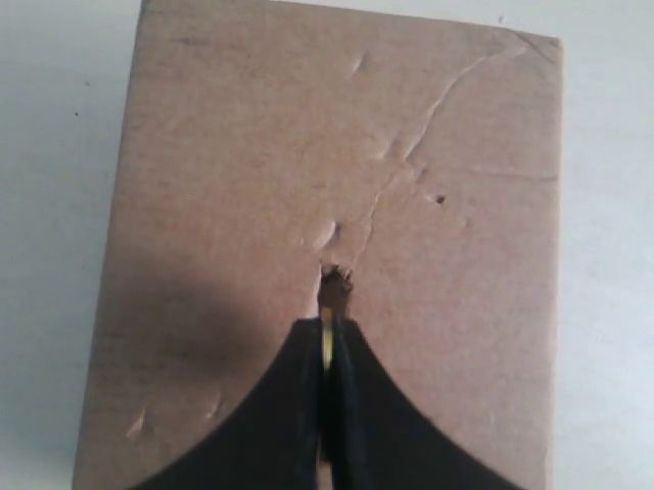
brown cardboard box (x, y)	(308, 153)
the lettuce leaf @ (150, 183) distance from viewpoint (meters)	not visible
